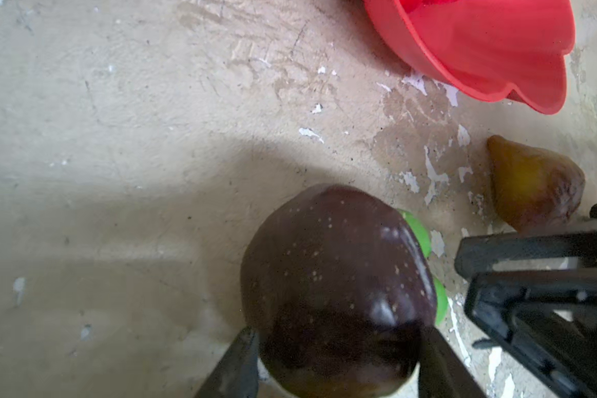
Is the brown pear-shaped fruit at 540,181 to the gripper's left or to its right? right
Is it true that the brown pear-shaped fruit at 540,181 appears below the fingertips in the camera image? no
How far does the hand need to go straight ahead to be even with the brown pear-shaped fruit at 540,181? 10.9 centimeters
